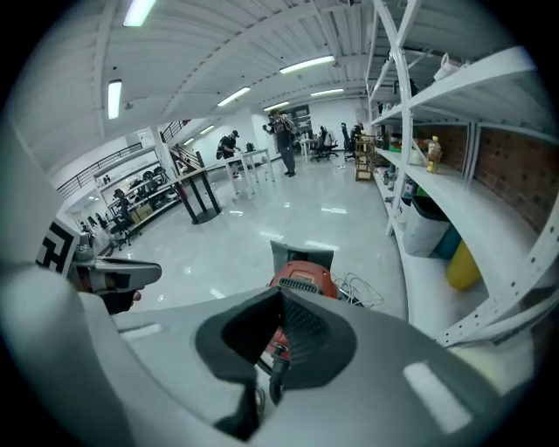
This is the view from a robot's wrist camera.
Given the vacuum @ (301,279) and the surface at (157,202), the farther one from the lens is the surface at (157,202).
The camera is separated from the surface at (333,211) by 1.45 m.
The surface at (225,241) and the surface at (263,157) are 5.59 m apart.
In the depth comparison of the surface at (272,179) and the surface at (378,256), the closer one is the surface at (378,256).
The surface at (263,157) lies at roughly 5.87 m from the camera.
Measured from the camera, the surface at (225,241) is 1.37 m away.
